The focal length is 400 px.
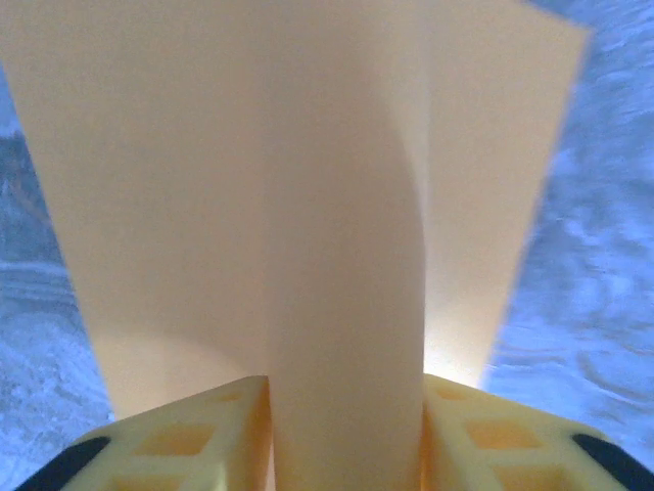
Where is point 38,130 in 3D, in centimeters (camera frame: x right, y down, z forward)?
(-6.7, -2.6, 9.1)

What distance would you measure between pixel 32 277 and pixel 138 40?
0.06 m

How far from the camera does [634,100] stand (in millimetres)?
118

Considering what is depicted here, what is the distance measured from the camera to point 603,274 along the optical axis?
134 millimetres

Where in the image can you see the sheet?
[347,257]

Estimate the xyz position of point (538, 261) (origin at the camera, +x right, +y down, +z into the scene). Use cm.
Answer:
(6.6, 0.5, 12.7)

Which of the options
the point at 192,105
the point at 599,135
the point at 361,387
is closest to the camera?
the point at 361,387

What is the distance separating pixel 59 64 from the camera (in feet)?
0.29

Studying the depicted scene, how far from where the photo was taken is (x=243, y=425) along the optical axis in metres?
0.07

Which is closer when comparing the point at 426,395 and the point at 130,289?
the point at 426,395

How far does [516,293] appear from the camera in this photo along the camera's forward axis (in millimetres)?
129

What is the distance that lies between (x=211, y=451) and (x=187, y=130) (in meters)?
0.07

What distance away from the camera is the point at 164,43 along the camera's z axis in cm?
9.0

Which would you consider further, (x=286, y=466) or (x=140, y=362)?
(x=140, y=362)

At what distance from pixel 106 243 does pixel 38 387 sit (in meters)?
0.05

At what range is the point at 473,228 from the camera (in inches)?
4.71

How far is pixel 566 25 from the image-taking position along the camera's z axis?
0.11 metres

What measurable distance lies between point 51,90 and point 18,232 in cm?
3.5
